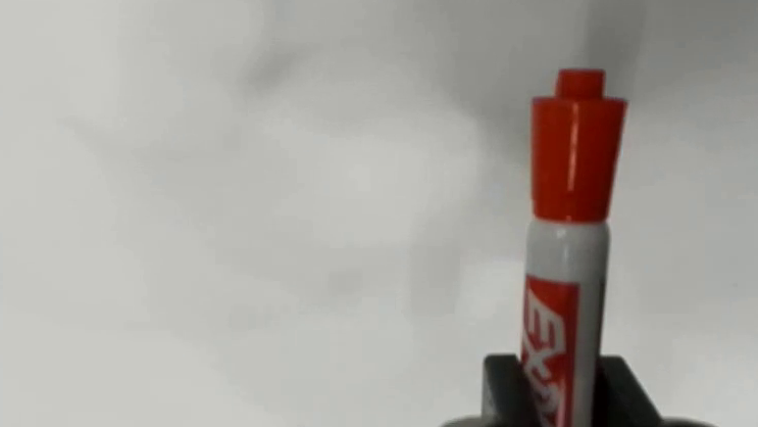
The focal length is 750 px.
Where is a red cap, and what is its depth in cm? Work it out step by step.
Position in the image: (576, 115)
Opposite edges: (579, 69), (579, 222)
Span in pixels = 222 - 69 = 153 px
Actual span ≈ 3.0 cm
Depth = focal length · actual span / span in pixels = 750 · 3.0 / 153 = 14.7 cm
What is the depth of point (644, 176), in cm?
26.5
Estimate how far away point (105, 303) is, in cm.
30.9
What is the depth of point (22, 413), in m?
0.34
